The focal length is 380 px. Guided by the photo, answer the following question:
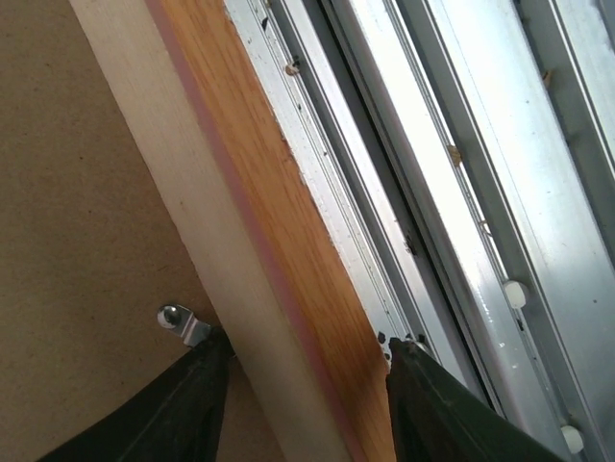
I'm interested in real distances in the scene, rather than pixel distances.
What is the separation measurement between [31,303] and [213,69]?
0.079 meters

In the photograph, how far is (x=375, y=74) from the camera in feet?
0.338

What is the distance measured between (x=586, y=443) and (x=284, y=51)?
5.91 inches

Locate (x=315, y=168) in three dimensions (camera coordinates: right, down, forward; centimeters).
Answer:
(0.4, -1.9, 12.1)

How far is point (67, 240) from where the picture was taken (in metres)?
0.098

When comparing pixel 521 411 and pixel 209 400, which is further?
pixel 521 411

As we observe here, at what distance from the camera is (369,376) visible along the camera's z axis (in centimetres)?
10.3

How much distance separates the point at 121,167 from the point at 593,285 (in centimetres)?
13.3

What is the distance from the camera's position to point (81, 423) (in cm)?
10.4

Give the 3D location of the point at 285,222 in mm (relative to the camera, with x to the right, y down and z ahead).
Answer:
(-5, -1, 103)

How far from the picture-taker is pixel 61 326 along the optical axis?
100 millimetres

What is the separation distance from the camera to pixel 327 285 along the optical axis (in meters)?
0.105

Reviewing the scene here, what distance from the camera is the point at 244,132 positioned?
0.331ft

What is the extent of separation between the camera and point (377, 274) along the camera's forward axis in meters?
0.124

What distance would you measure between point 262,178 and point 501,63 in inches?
2.82

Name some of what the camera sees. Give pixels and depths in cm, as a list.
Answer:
- metal rails (461,192): 10.5 cm
